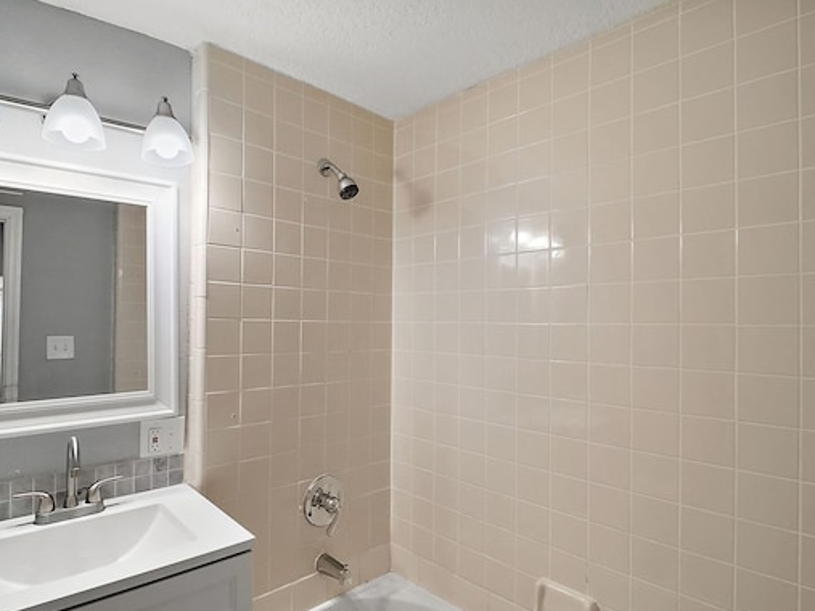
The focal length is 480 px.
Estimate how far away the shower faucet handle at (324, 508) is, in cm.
181.5
